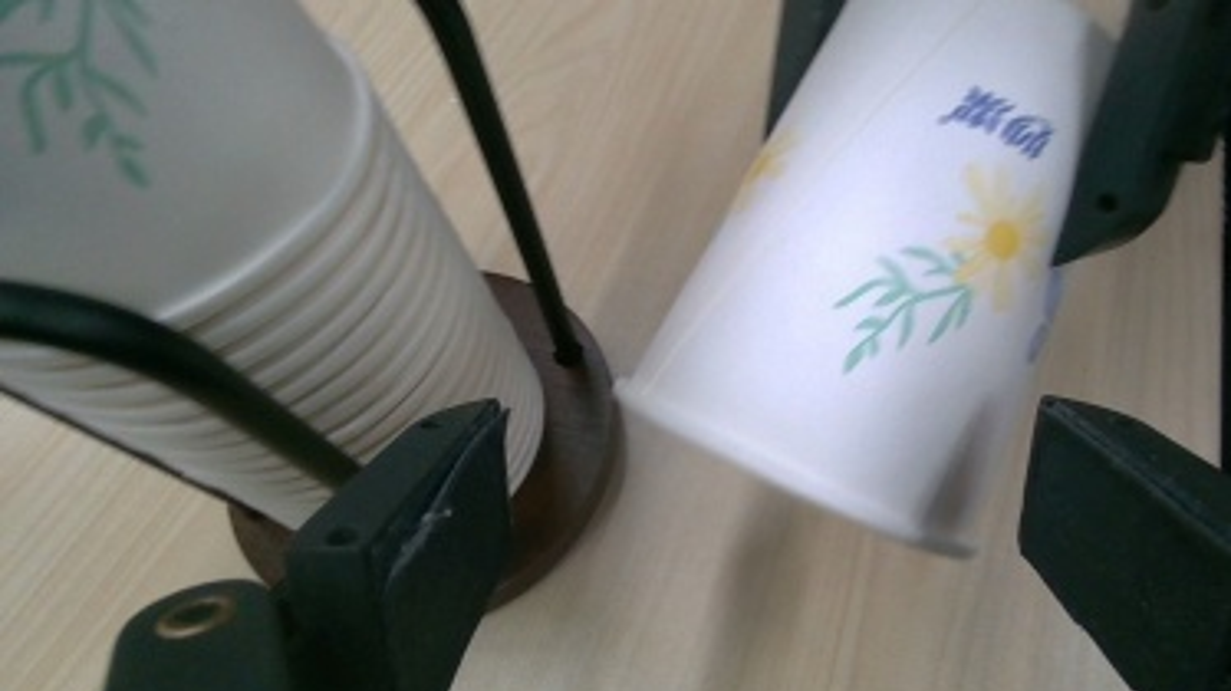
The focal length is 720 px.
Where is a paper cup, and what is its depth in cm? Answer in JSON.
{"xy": [834, 366], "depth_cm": 9.7}
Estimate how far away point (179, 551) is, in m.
0.193
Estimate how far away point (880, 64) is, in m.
0.107
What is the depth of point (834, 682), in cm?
17.1
